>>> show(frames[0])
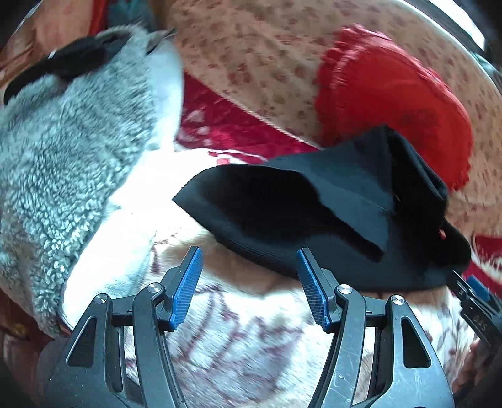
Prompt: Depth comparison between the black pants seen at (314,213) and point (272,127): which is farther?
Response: Point (272,127).

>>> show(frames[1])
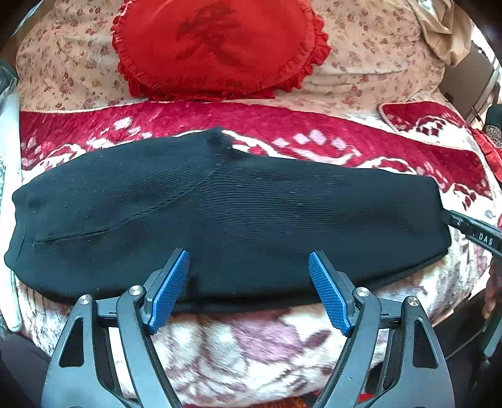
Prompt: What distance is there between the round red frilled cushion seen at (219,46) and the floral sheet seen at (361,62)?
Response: 386 mm.

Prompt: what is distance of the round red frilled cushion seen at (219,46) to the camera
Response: 237 mm.

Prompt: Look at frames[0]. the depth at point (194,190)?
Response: 150 mm.

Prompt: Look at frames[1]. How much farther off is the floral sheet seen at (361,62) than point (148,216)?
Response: 212 mm.

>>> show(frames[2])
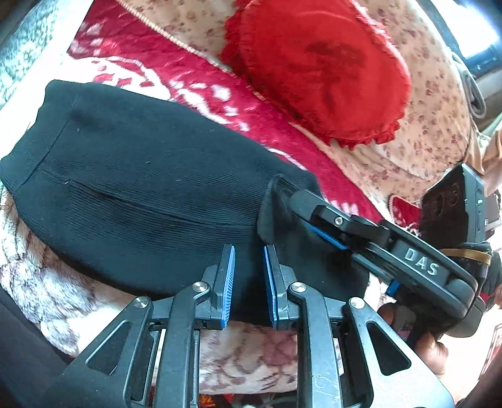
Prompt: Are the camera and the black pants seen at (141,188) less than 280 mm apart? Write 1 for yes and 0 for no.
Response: 1

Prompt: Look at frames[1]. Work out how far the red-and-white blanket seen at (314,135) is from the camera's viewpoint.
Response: 233 mm.

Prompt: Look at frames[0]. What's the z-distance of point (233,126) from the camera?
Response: 299 mm.

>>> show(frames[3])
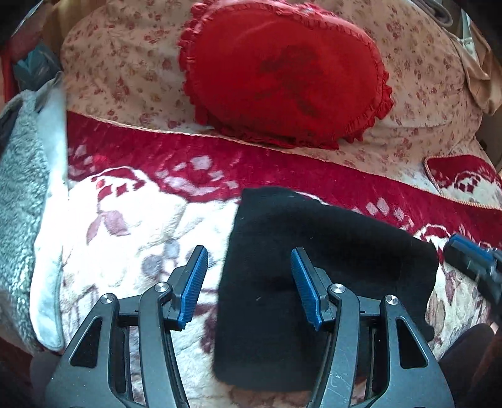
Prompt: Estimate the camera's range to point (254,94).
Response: 280 mm.

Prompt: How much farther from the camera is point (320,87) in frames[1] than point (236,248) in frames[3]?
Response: 227 mm.

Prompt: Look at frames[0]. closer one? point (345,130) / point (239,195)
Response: Point (239,195).

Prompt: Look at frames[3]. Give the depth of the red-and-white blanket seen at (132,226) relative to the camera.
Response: 193 mm.

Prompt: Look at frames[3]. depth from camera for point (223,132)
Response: 356 mm.

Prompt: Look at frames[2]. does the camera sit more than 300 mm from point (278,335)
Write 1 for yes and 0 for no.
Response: 0

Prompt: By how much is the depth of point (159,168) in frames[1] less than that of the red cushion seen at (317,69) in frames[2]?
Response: 95 mm.

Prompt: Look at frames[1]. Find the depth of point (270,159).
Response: 169 mm.

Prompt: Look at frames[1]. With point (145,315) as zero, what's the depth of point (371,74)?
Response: 301 mm.

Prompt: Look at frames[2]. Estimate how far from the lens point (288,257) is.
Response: 154 mm.

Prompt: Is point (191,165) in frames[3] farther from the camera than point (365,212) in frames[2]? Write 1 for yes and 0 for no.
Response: 0

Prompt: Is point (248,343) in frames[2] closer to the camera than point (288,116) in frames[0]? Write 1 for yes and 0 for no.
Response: 1

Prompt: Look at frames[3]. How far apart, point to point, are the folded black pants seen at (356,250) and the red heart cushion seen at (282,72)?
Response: 274 mm.

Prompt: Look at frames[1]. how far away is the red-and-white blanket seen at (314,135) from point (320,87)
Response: 264 mm.

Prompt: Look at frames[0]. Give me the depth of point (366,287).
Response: 147 mm.

